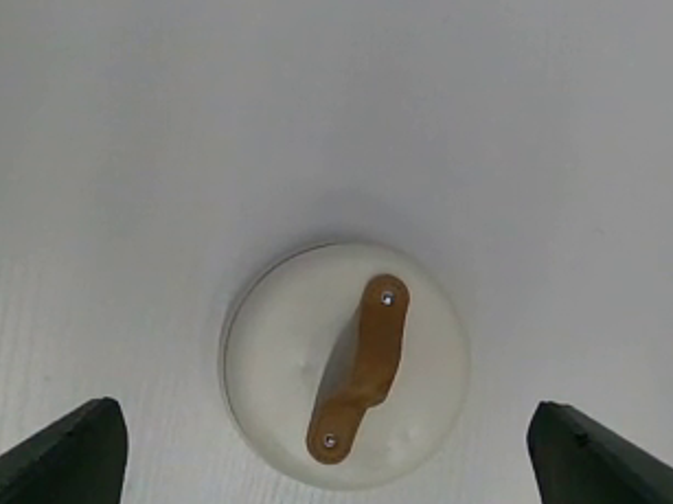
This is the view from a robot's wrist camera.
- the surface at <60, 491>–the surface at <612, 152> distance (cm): 35.0
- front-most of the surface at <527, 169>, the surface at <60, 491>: surface at <60, 491>
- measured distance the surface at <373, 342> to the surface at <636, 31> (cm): 20.3
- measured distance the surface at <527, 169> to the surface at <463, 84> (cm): 4.9
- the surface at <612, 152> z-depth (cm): 40.9
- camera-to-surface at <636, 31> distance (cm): 41.3
